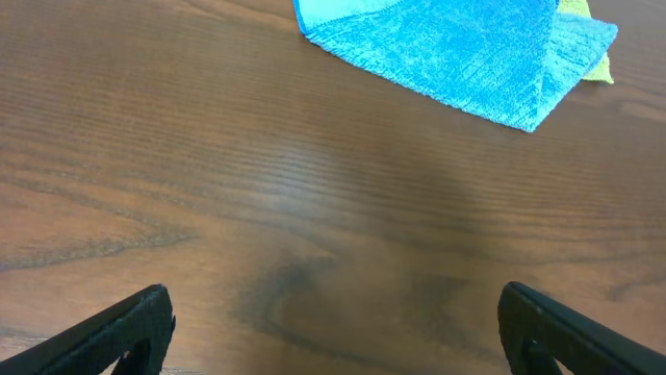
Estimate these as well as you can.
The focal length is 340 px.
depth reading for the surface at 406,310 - 186 millimetres.
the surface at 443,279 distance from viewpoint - 199 millimetres.
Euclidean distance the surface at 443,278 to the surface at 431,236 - 26 millimetres.
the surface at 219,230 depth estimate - 187 millimetres.
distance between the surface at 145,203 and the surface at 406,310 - 157 millimetres.
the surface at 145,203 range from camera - 187 millimetres.
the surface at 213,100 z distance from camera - 228 millimetres.
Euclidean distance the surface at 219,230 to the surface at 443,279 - 133 millimetres.
